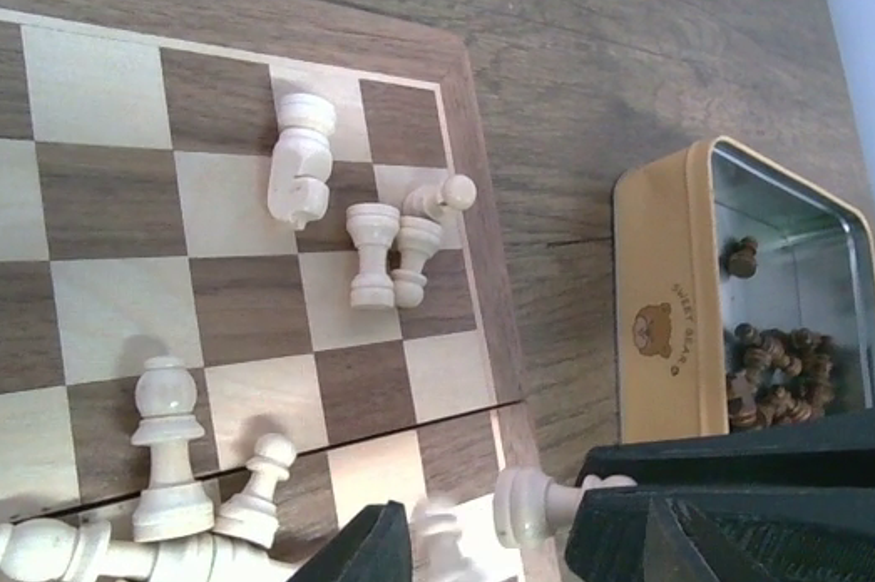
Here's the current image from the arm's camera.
<question>need the TCP aimed at the board near (138, 74), camera frame up or down?</question>
<answer>up</answer>
<question>Tell me how much farther the gripper must advance to line up with the board near (138, 74). (Unit: cm) Leave out the unit.</question>
<answer>11.2</answer>
<question>How far left/right must the TCP travel to sit in line with the board near (138, 74), in cm? Leave out the unit. Use signs: + is right.</question>
<answer>-10.5</answer>
